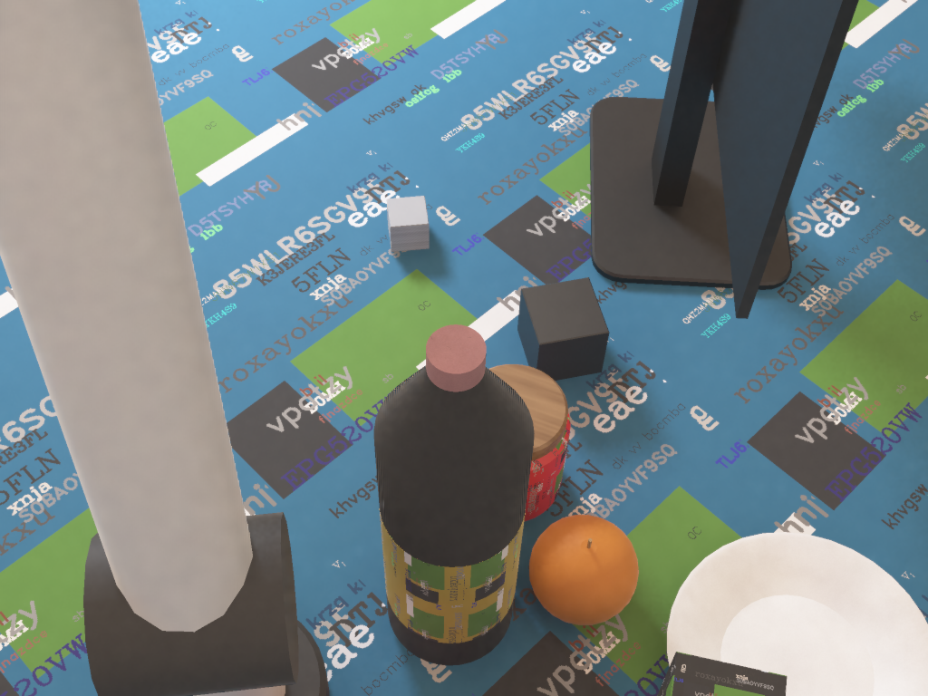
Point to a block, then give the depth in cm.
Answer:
(563, 329), 92.5 cm

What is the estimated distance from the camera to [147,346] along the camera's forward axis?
0.493 meters

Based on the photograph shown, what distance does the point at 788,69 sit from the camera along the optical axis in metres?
0.708

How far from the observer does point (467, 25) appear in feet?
3.974

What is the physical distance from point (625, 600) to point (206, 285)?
441 millimetres

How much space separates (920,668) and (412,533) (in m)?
0.378

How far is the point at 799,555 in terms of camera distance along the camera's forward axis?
86.1cm

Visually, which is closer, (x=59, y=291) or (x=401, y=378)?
(x=59, y=291)

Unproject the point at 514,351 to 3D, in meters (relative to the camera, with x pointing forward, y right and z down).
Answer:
(0.981, 0.041, 0.003)

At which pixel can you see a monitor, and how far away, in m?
(758,148), 0.776 m

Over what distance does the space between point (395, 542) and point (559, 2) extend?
717mm

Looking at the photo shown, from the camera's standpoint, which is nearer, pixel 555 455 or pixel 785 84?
pixel 785 84

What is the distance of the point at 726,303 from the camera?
1013 mm

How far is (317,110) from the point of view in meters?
1.138

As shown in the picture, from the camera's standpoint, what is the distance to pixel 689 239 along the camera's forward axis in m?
1.040

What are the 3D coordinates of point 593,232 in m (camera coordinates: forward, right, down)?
(1.044, 0.111, -0.100)

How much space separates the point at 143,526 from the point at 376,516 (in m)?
0.338

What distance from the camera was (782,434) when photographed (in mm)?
939

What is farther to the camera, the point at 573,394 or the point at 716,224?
the point at 716,224
